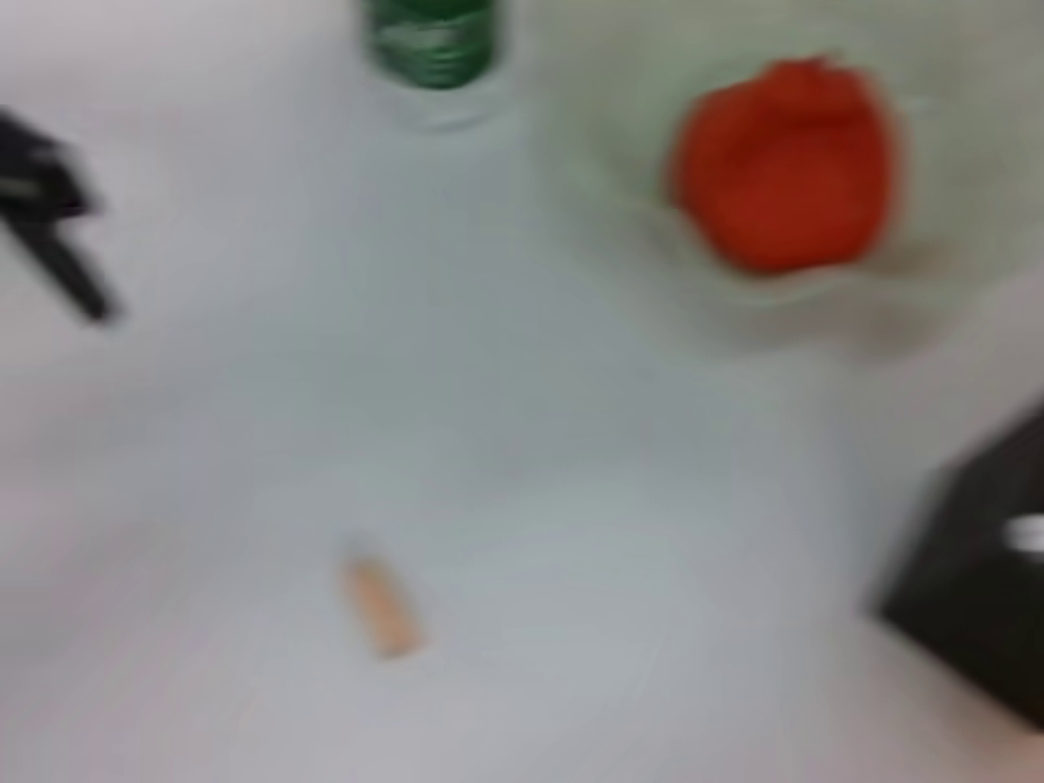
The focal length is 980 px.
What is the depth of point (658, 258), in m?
0.420
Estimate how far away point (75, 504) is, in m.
0.357
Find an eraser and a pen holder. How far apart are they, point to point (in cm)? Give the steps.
Eraser: at (379, 609), depth ≈ 35.2 cm
Pen holder: at (979, 606), depth ≈ 29.2 cm
Gap across the image ≈ 18.6 cm
Depth gap = 35.2 − 29.2 = 6.0 cm
Distance = √(gap across the image² + depth gap²) = √(18.6² + 6.0²) = 19.5 cm
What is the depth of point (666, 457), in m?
0.386
